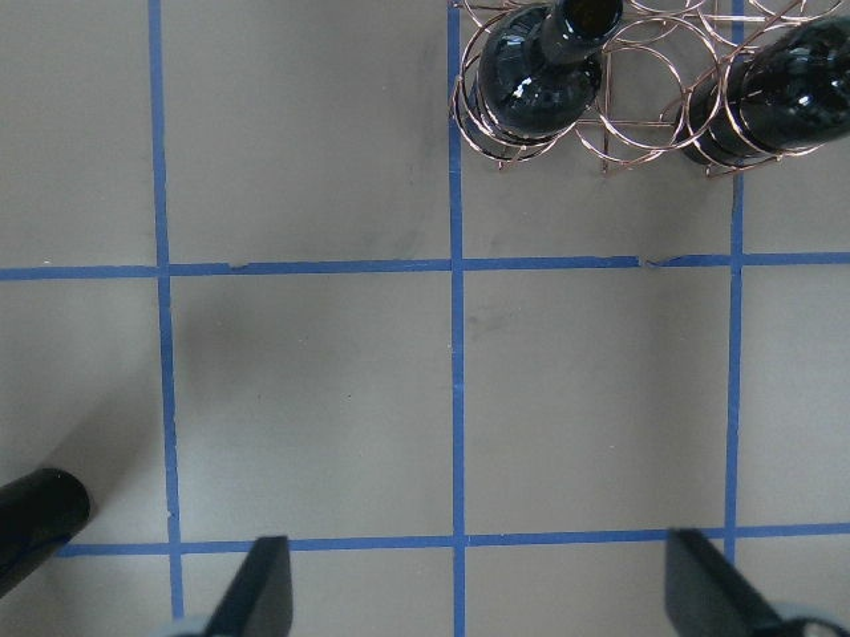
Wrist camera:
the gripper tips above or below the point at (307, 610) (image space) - Above.
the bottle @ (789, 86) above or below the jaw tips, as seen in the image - Above.
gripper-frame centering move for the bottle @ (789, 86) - Right: 197 millimetres, up: 174 millimetres.
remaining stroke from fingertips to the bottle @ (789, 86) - 210 millimetres.
